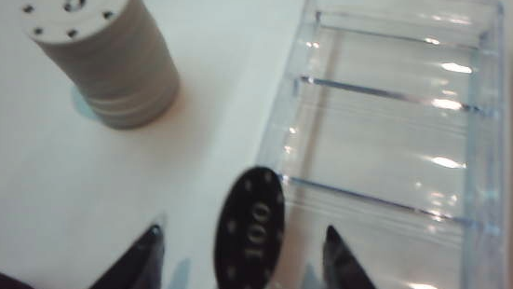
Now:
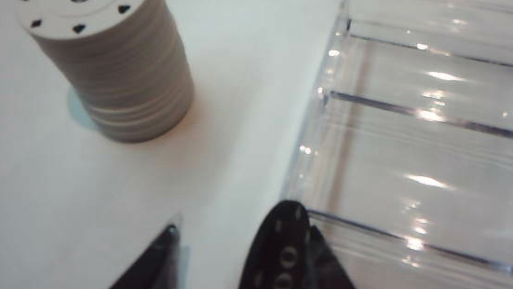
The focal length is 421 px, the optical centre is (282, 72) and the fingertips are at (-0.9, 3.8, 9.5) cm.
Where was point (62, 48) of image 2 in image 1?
[60, 50]
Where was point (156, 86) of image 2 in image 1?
[142, 79]
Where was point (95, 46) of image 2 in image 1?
[86, 47]
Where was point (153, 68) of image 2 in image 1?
[137, 64]
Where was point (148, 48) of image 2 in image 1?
[131, 47]
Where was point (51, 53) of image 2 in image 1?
[52, 55]
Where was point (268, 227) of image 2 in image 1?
[240, 187]
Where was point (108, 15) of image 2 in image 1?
[95, 21]
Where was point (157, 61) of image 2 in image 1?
[141, 57]
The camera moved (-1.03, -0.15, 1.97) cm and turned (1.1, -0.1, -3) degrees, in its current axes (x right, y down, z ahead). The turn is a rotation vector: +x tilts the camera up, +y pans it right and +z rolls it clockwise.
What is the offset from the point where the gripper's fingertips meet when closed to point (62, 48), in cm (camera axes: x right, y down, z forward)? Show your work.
Match in image 1: (60, 50)
Lens distortion: small
Without the rotation = (60, 50) rotated by (-1.1, 0.1, 3) degrees = (62, 47)
Parallax in y = 47 − 48 = -1 px, too small to triangulate
Depth ≈ 11.1 cm
Right of the camera = (x − centre x) × depth ÷ focal length = (62 − 282) × 11.1 ÷ 421 = -5.8 cm
Down from the camera = (y − centre y) × depth ÷ focal length = (48 − 72) × 11.1 ÷ 421 = -0.6 cm
Offset = (right, down, depth) − fingertips = (-5.8, -0.6, 11.1) − (-0.9, 3.8, 9.5) = (-4.9, -4.4, 1.6) cm
Between the fingers? no
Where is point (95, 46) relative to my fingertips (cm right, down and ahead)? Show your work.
Match in image 1: (86, 47)
Lens distortion: small
Without the rotation = (86, 47) rotated by (-1.1, 0.1, 3) degrees = (88, 45)
Parallax in x = 88 − 95 = -7 px, too small to triangulate
Depth ≈ 11.2 cm
Right of the camera = (x − centre x) × depth ÷ focal length = (95 − 282) × 11.2 ÷ 421 = -5.0 cm
Down from the camera = (y − centre y) × depth ÷ focal length = (46 − 72) × 11.2 ÷ 421 = -0.7 cm
Offset = (right, down, depth) − fingertips = (-5.0, -0.7, 11.2) − (-0.9, 3.8, 9.5) = (-4.1, -4.5, 1.7) cm
Between the fingers? no
